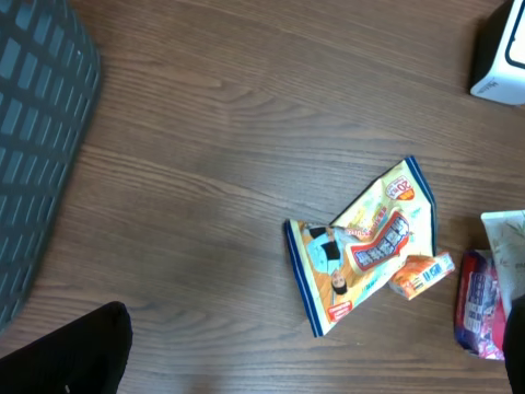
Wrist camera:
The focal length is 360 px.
Gripper fingertips to the yellow packet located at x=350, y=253, straight line: more than 9 inches? Reply YES or NO.
YES.

Does the yellow packet have to move farther from or closer to the camera to get to the grey basket located at x=30, y=55?
Closer.

To line up with the grey basket located at x=30, y=55, does the gripper go right or left?
Left.

Which vertical direction in image space increases the gripper's clearance from the grey basket located at x=30, y=55?
Down.

